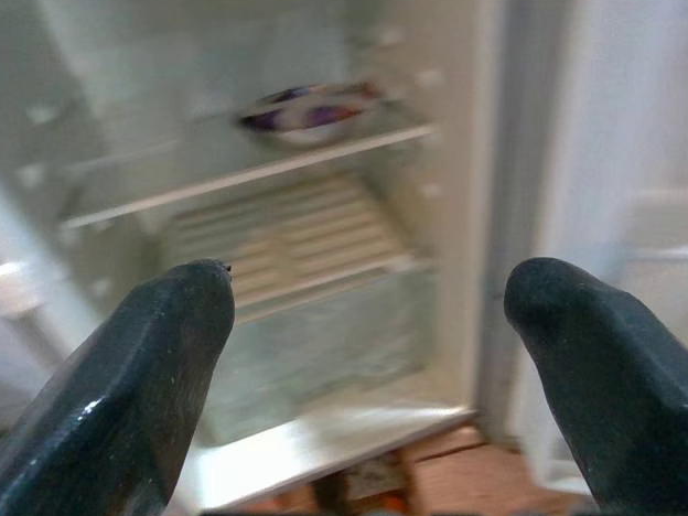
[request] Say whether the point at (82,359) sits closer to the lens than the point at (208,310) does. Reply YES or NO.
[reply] YES
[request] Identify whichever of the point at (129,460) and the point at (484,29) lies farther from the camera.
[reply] The point at (484,29)
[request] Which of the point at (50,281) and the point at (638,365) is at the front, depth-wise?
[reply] The point at (638,365)
